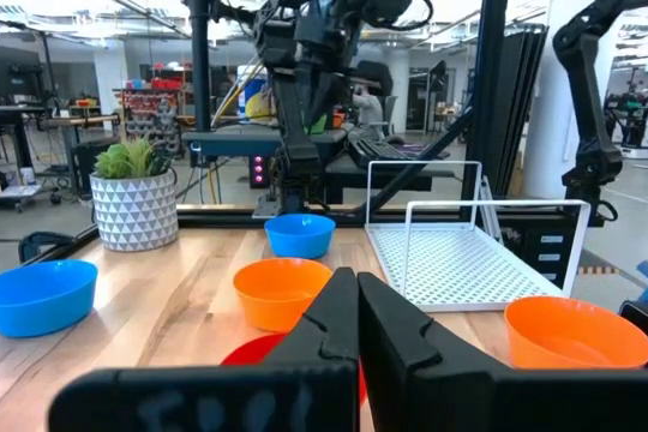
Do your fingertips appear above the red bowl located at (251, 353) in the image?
yes
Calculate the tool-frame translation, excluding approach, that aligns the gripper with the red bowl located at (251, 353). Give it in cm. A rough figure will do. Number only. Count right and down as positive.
[-7, 17]
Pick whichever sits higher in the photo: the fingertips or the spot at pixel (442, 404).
the fingertips
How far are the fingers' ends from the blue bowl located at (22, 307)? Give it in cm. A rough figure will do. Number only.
44
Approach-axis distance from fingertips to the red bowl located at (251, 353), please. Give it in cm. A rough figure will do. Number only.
18
